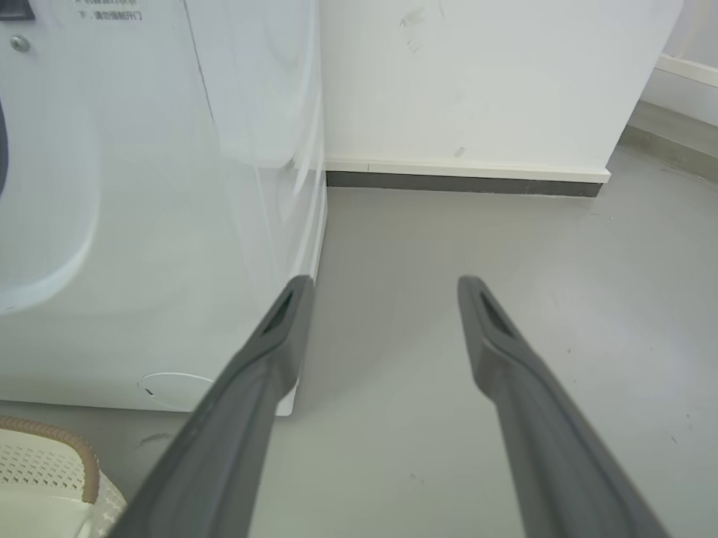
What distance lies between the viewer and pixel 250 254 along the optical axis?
285mm

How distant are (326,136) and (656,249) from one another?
776 millimetres

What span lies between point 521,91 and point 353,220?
1.446 feet

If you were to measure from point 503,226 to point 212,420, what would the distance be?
838 mm

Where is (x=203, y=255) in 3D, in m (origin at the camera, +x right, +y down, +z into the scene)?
(-0.115, -0.010, 0.278)

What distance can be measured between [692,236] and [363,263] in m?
0.77

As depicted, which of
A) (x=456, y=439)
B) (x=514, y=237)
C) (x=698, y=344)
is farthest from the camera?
(x=514, y=237)

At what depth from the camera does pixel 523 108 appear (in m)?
0.75

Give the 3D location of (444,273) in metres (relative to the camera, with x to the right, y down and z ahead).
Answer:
(0.168, 0.009, 0.716)

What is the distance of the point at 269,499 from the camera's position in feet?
1.46

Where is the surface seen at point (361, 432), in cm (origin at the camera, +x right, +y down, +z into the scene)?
(0.4, 22.2, 50.2)

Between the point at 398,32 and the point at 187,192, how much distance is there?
0.61 m

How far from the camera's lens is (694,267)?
0.72m

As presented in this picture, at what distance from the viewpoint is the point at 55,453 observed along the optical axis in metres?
0.36

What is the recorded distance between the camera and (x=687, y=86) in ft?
3.52

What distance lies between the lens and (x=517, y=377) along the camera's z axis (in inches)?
2.98

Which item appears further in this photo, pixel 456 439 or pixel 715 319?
pixel 715 319

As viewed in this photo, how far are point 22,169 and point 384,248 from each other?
0.59 metres

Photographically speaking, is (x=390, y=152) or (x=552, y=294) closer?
(x=552, y=294)

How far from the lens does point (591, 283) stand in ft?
2.28

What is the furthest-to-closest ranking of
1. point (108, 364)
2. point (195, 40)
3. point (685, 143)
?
point (685, 143) → point (108, 364) → point (195, 40)

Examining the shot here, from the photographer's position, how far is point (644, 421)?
50.5 cm

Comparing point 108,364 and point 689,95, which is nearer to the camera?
point 108,364
